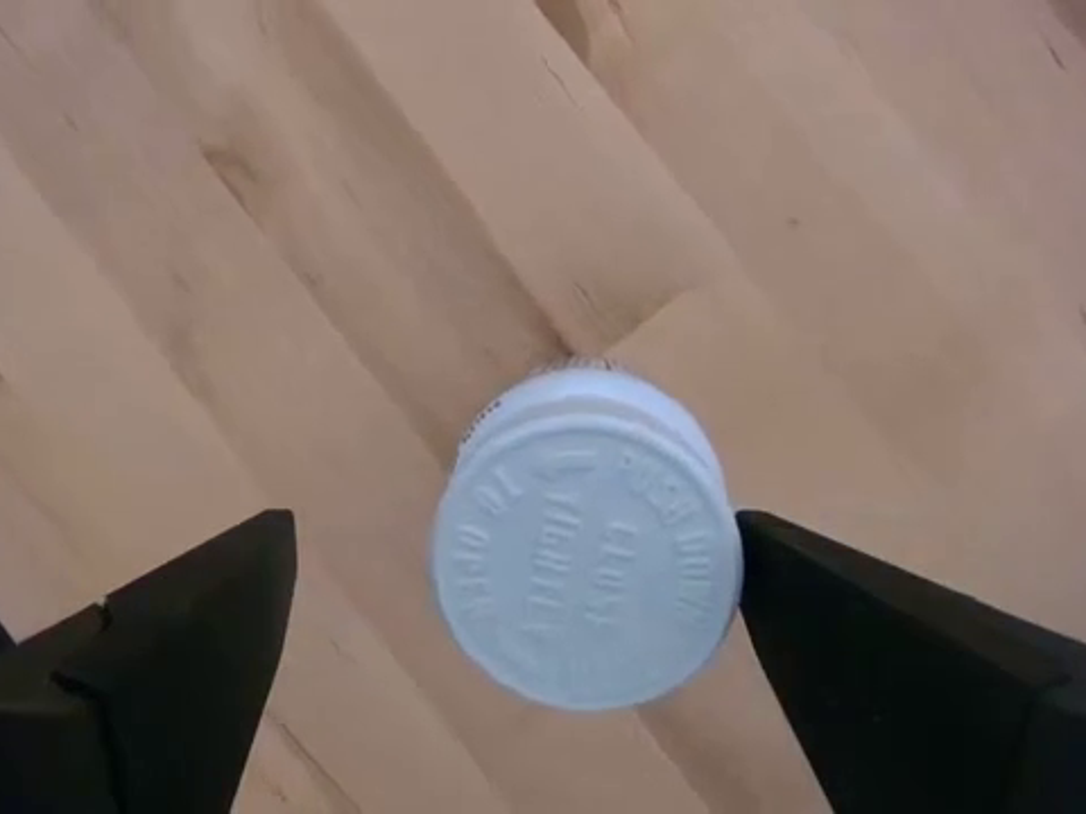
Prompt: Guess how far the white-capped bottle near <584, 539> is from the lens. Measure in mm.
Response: Looks like 97 mm.

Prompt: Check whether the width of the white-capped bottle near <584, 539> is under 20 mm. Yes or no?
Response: no

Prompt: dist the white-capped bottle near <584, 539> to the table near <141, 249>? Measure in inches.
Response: About 6.6 in apart.

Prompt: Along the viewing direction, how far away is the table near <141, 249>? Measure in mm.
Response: Looks like 211 mm.

